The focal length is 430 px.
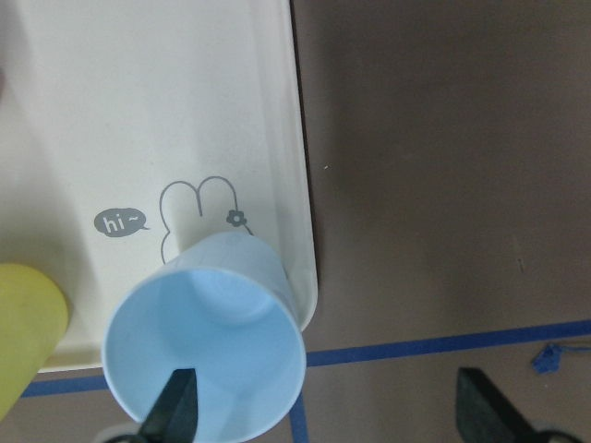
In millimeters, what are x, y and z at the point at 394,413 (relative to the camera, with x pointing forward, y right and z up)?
(264, 59, -119)

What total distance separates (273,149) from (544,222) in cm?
15.3

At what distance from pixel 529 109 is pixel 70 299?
0.266m

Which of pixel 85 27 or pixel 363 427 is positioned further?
pixel 363 427

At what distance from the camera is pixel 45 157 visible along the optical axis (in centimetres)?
21.7

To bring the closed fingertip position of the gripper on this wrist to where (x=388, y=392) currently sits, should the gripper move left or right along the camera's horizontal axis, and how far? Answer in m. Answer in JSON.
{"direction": "right", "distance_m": 0.042}

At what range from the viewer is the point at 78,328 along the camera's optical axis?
0.244 meters

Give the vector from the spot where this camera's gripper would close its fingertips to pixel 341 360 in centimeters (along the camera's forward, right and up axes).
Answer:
(9.4, 1.3, -2.5)

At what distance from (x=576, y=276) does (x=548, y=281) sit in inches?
0.63

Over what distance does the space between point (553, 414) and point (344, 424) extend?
0.431ft

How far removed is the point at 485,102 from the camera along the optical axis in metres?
0.216

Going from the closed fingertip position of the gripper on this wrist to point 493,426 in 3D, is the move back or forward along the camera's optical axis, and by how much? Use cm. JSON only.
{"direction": "back", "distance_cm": 4.1}

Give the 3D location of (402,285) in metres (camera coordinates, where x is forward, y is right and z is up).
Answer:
(0.242, 0.058, -0.037)

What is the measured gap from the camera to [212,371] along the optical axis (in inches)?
7.86

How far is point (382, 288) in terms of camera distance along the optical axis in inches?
9.53

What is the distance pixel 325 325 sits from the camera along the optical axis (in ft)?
0.814

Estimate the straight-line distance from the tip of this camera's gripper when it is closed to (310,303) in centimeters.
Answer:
7.9

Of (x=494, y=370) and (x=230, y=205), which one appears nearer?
(x=230, y=205)

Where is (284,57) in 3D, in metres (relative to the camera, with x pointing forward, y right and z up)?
(0.205, -0.007, 0.079)

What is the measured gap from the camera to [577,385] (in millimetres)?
262

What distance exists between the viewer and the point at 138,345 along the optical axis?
0.179m

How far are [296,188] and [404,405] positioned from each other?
0.152 meters

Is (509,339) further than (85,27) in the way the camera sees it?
Yes

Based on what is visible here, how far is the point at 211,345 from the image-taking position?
21.6 cm

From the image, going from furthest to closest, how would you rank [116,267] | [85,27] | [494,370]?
[494,370] > [116,267] > [85,27]

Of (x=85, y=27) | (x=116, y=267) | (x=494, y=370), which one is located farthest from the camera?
(x=494, y=370)

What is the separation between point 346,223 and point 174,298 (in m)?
0.098
